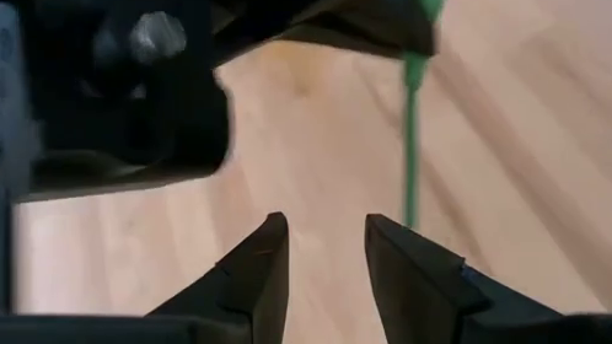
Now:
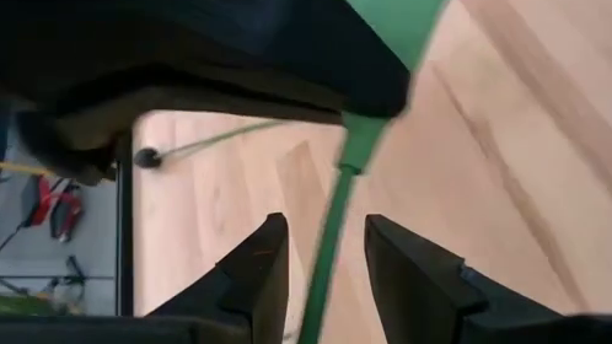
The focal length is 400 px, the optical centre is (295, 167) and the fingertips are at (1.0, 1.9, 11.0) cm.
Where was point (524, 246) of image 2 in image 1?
[440, 226]
